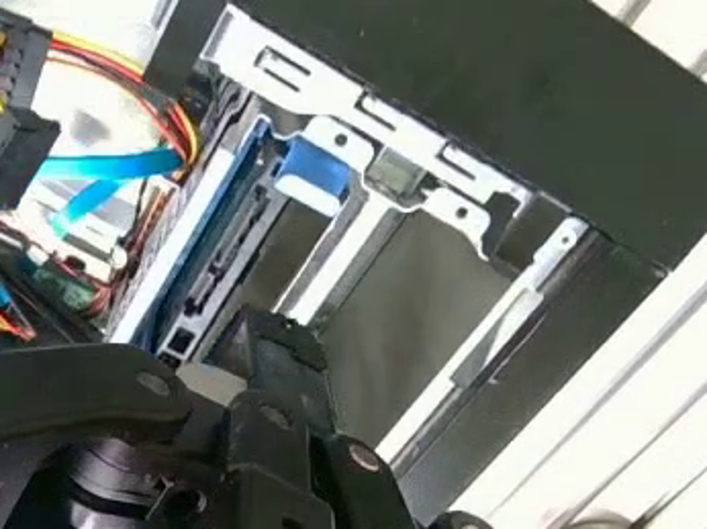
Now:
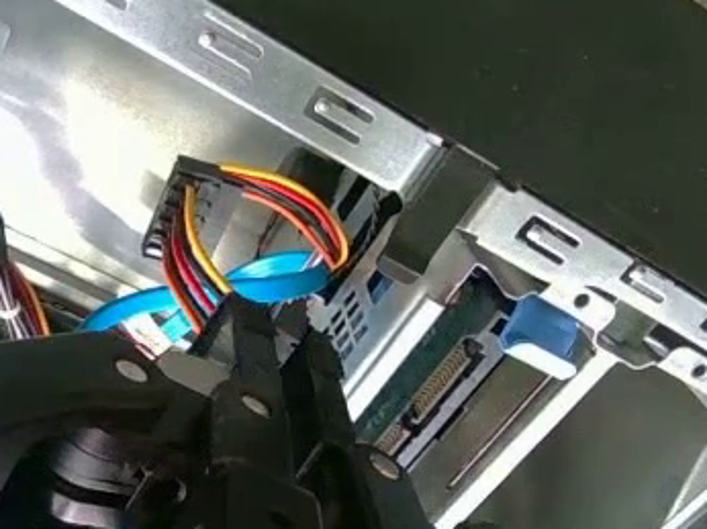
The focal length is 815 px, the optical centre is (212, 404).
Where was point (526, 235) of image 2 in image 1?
[262, 64]
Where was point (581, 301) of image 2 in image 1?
[340, 140]
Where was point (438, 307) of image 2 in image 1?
[230, 156]
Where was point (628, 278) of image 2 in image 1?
[361, 107]
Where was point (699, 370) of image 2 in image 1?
[461, 213]
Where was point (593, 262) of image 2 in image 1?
[327, 91]
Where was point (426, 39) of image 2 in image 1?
out of view
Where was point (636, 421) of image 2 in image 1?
[464, 301]
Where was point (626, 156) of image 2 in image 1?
out of view
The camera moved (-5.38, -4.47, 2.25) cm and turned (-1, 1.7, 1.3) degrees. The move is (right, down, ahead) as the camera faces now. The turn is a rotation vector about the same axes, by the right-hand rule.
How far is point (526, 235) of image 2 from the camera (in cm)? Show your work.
Match in image 1: (262, 64)
Lens distortion: small
Corrected for the turn = (262, 64) rotated by (1, -1.7, -1.3) degrees = (230, 47)
Parallax in x = 230 - 526 = -296 px
Pixels from centre = 230 - 212 = 18 px
Depth = (focal length · move right - pixels from centre · move ahead) / parallax = (815 · (-5.38) - 18 · 2.25) / (-296) = (-4384.7 - 40.5) / (-296) = -4425.2 / (-296) = 14.9 cm
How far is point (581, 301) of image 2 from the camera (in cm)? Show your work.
Match in image 1: (340, 140)
Lens distortion: small
Corrected for the turn = (340, 140) rotated by (1, -1.7, -1.3) degrees = (310, 123)
Parallax in x = 310 - 581 = -271 px
Pixels from centre = 310 - 212 = 98 px
Depth = (focal length · move right - pixels from centre · move ahead) / parallax = (815 · (-5.38) - 98 · 2.25) / (-271) = (-4384.7 - 220.5) / (-271) = -4605.2 / (-271) = 17.0 cm
